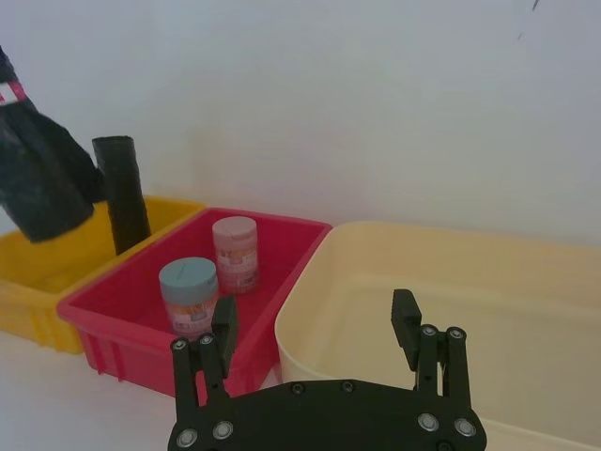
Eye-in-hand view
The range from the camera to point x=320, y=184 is 49.4 cm.
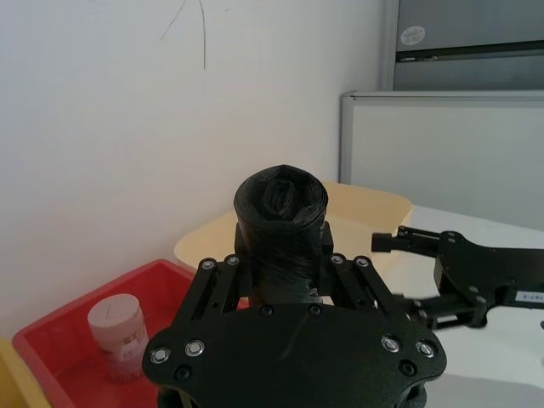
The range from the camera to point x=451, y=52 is 68.2 cm.
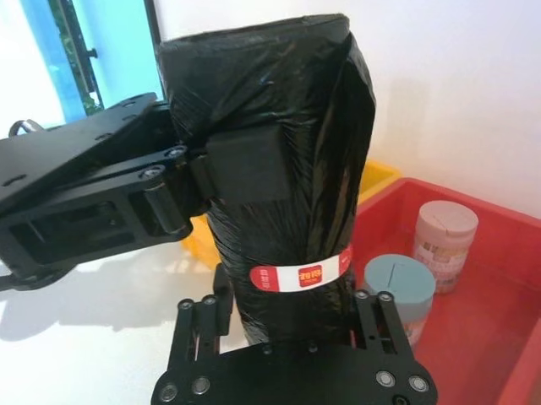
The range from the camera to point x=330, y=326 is 13.0 cm.
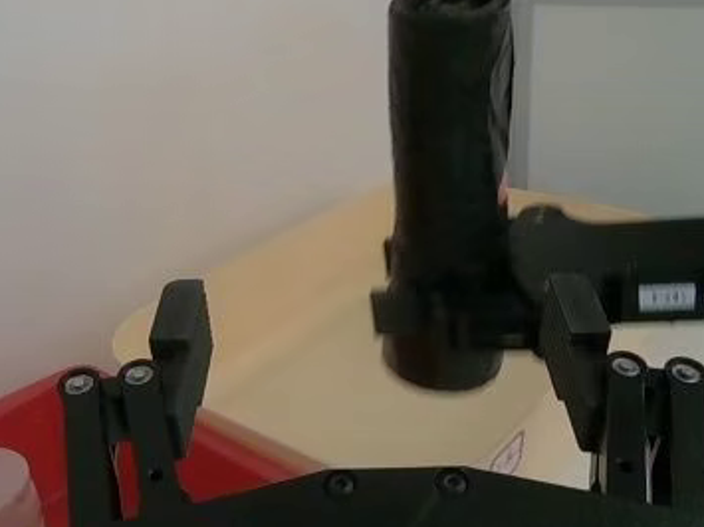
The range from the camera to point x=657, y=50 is 69.7 cm.
